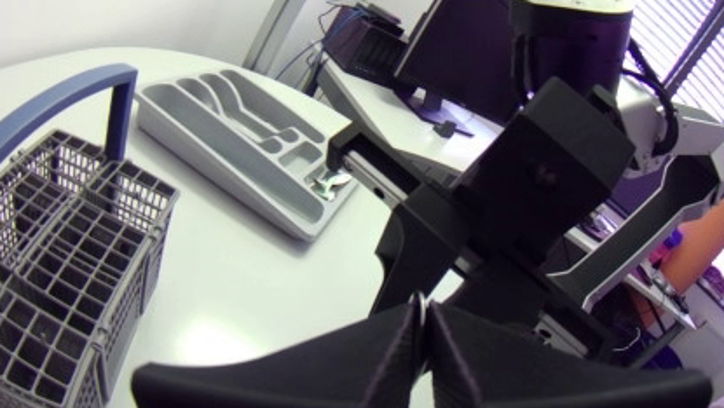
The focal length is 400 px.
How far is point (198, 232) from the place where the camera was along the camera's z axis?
0.453 metres

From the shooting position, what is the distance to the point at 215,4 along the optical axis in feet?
3.178

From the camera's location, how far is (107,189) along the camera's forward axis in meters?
0.277

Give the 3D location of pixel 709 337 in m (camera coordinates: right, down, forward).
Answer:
(2.721, 1.088, 2.111)

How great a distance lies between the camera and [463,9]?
1.152 meters

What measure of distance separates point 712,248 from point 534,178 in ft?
7.420

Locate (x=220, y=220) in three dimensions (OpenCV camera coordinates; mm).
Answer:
(-184, 21, 490)

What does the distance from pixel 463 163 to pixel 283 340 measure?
3.211ft

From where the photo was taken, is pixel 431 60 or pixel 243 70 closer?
pixel 243 70

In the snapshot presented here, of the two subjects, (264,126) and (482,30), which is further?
(482,30)

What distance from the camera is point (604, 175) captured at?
11.0cm

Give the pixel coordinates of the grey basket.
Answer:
(37, 257)

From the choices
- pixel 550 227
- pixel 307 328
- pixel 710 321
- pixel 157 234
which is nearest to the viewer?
pixel 550 227

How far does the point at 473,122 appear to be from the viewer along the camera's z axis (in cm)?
184.6

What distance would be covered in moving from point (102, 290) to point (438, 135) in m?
1.253

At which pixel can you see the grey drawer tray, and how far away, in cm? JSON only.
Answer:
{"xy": [238, 133], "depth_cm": 57.3}

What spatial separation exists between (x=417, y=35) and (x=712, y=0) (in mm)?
2148

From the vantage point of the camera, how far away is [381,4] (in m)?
2.038

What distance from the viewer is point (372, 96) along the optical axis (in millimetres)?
1316
